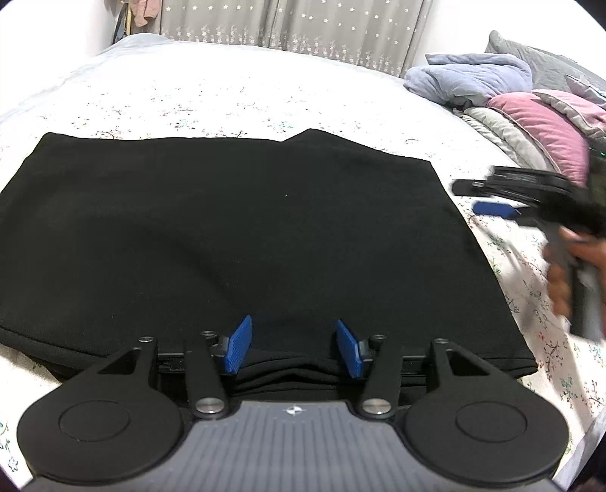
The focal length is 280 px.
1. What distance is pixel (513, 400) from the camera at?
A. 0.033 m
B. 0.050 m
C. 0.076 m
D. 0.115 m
B
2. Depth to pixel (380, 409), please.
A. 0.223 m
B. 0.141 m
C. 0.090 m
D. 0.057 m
D
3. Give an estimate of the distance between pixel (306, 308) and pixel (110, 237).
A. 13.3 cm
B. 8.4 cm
A
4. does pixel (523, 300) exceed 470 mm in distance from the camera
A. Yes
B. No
B
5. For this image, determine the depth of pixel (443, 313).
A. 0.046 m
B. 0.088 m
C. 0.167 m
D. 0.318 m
C
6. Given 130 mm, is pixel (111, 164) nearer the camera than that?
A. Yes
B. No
B
